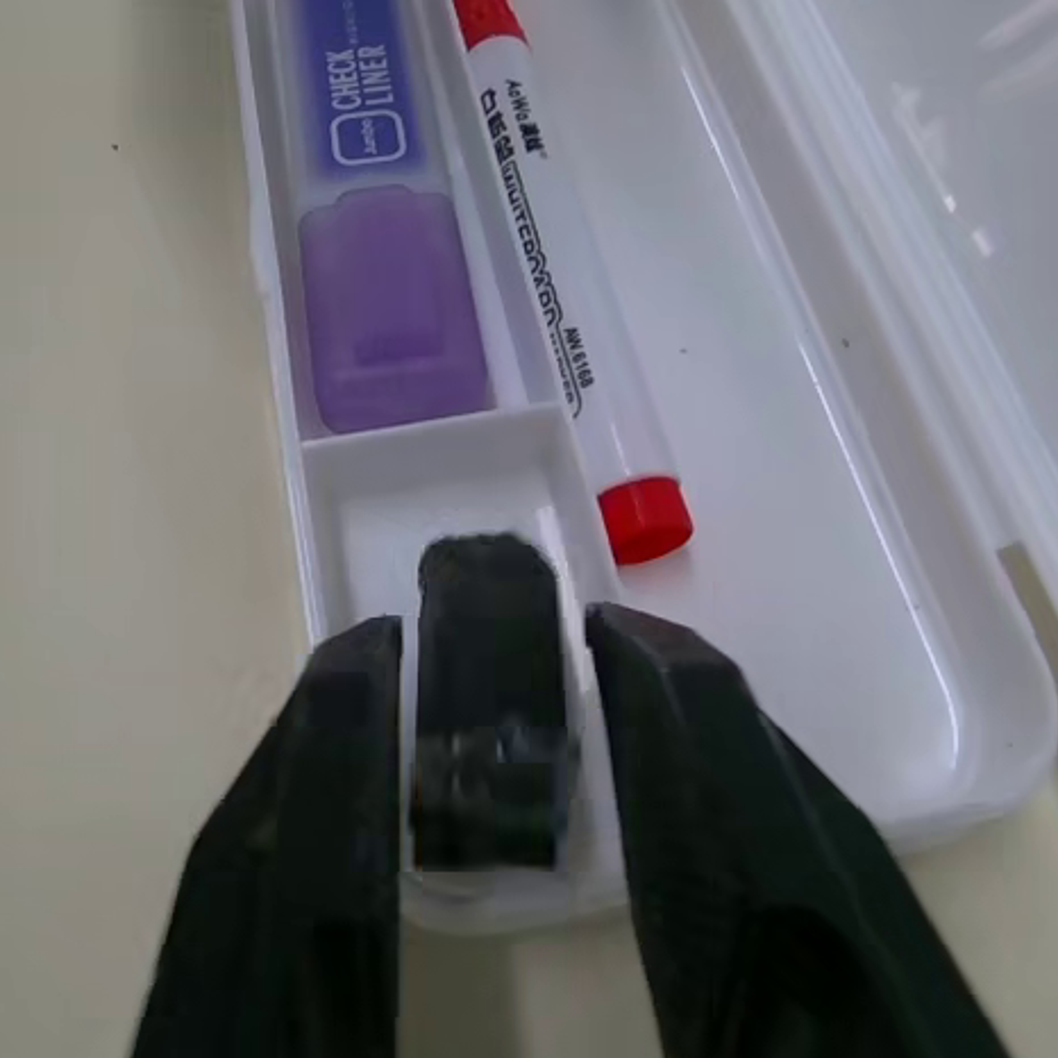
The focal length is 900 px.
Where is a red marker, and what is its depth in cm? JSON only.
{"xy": [632, 475], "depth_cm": 12.3}
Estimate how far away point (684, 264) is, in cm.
14.9
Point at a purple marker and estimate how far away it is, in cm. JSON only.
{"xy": [393, 339], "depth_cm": 13.1}
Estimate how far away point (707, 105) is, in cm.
16.0
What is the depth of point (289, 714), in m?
0.077
